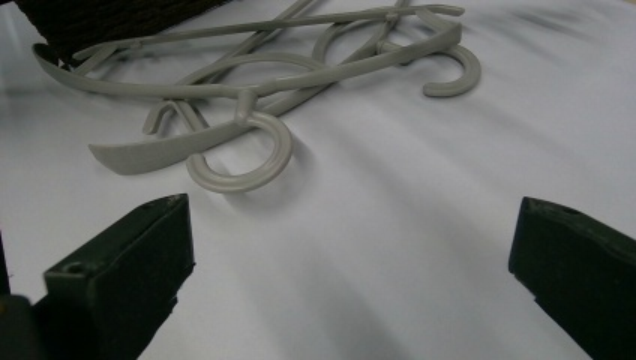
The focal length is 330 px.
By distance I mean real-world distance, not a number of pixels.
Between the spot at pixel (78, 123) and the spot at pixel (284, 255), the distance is 21.8 cm.
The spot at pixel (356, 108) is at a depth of 24.4 cm.
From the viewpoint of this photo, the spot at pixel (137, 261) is 6.1 cm away.
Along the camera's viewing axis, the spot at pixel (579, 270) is 6.8 cm out.
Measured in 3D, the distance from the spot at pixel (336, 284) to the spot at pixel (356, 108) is 13.2 cm.
